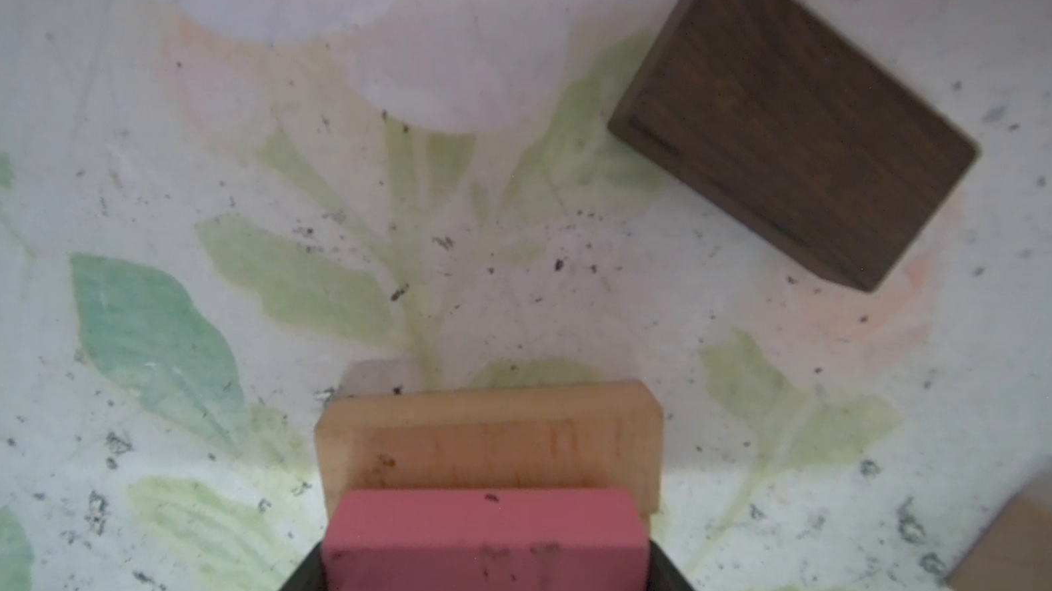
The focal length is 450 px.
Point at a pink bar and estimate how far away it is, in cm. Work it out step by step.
Location: (461, 574)
Edges: (327, 576), (645, 575)
Apparent span = sqrt((645 - 327)**2 + (576 - 575)**2) = 318 px
Actual span ~ 5.8 cm
Distance from the camera = focal length * actual span / apparent span = 450 * 5.8 / 318 = 8.2 cm
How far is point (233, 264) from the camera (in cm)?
10.1
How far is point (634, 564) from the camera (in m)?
0.08
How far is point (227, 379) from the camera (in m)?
0.11
